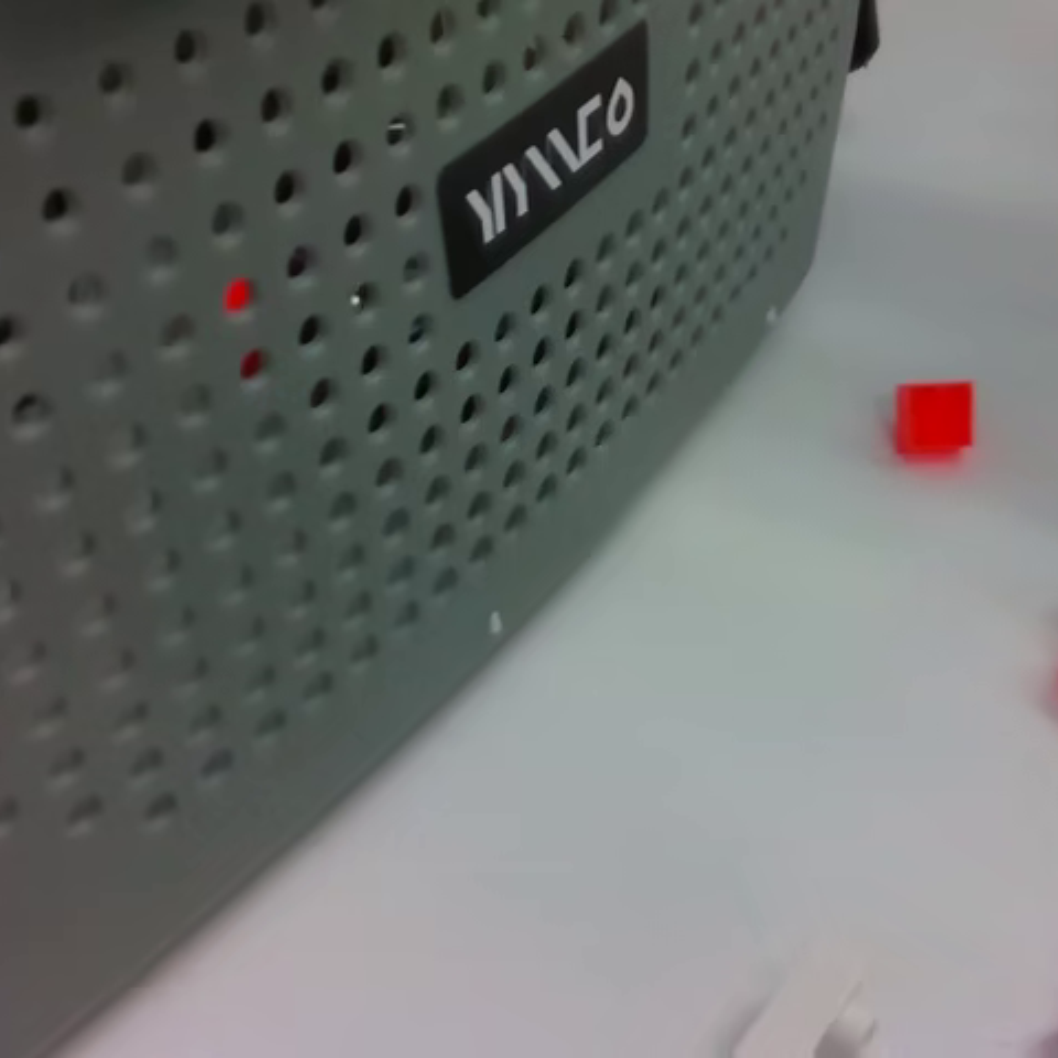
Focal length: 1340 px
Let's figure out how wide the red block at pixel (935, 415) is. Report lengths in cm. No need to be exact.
2
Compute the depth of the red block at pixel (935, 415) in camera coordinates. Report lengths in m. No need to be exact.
0.32
